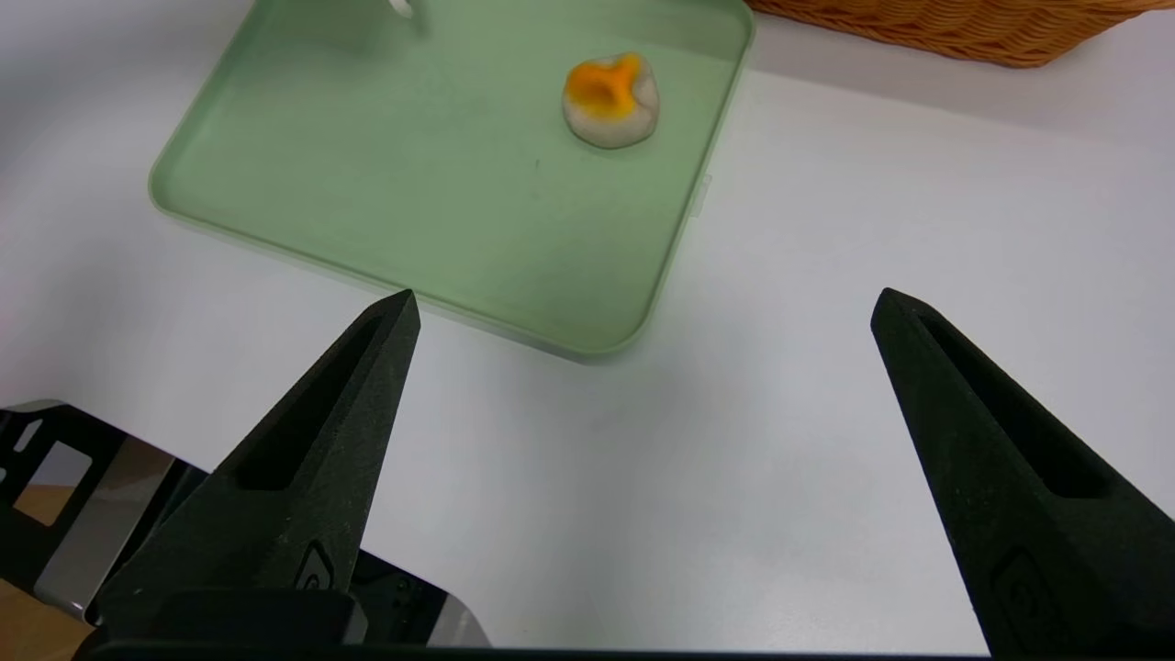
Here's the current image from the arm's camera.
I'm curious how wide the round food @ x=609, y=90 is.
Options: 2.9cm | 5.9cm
5.9cm

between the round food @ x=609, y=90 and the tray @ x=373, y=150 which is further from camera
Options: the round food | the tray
the tray

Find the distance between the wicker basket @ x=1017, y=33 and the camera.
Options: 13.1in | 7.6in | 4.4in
13.1in

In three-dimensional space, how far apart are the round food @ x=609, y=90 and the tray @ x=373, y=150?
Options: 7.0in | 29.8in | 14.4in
7.0in

